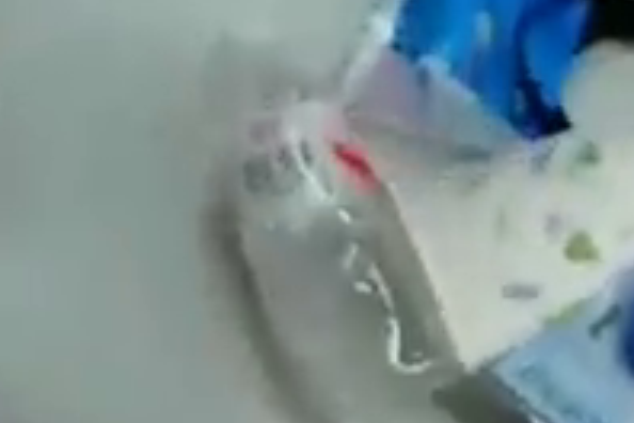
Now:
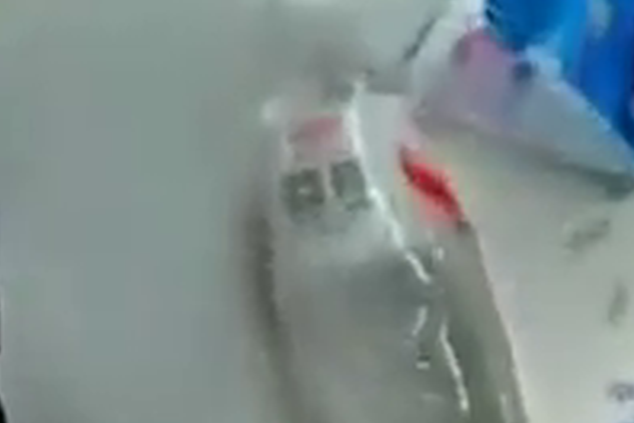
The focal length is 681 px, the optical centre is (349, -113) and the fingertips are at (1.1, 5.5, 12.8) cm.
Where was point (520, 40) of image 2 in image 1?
[418, 53]
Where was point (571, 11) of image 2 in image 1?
[460, 28]
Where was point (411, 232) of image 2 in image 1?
[341, 194]
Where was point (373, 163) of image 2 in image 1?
[308, 148]
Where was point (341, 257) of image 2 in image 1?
[290, 218]
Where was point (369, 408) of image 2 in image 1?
[325, 341]
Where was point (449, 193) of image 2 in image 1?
[368, 165]
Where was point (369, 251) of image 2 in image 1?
[311, 212]
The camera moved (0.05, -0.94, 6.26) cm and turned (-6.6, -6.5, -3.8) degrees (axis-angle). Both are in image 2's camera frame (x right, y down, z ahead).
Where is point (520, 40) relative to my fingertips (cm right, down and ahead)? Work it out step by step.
Match in image 1: (418, 53)
Lens distortion: small
Without the rotation = (418, 53) rotated by (6.6, 6.5, 3.8) degrees = (486, -19)
Parallax in y = -19 - 40 = -59 px
Pixels from centre = -19 - (-113) = 94 px
Depth = (focal length · move down - pixels from centre · move ahead) / parallax = (681 · (-0.94) - 94 · 6.26) / (-59) = (-640.14 - 588.44) / (-59) = -1228.58 / (-59) = 20.8 cm
Right of the camera ≈ 5.4 cm
Down from the camera ≈ 4.9 cm
Offset = (right, down, depth) - fingertips = (5.4, 4.9, 20.8) - (1.1, 5.5, 12.8) = (4.3, -0.6, 8.0) cm
Between the fingers? no
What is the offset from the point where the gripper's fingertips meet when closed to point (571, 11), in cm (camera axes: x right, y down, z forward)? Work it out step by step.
Match in image 1: (460, 28)
Lens distortion: small
Without the rotation = (460, 28) rotated by (6.6, 6.5, 3.8) degrees = (531, -40)
Parallax in y = -40 - 11 = -51 px
Pixels from centre = -40 - (-113) = 73 px
Depth = (focal length · move down - pixels from centre · move ahead) / parallax = (681 · (-0.94) - 73 · 6.26) / (-51) = (-640.14 - 456.98) / (-51) = -1097.12 / (-51) = 21.5 cm
Right of the camera ≈ 7.4 cm
Down from the camera ≈ 4.1 cm
Offset = (right, down, depth) - fingertips = (7.4, 4.1, 21.5) - (1.1, 5.5, 12.8) = (6.3, -1.4, 8.7) cm
Between the fingers? no
